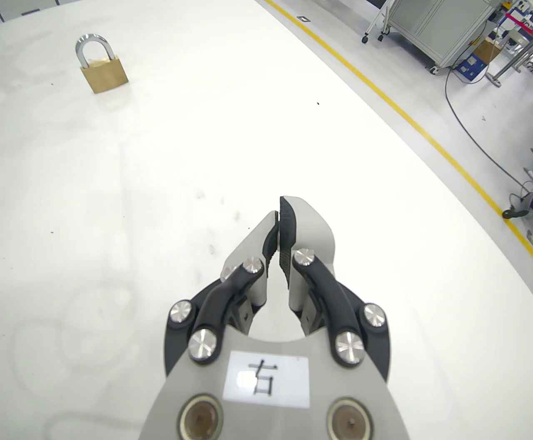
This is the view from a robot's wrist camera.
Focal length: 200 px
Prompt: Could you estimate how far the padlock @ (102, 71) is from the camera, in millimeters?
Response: 217 mm

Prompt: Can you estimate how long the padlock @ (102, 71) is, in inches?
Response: 2.5 in

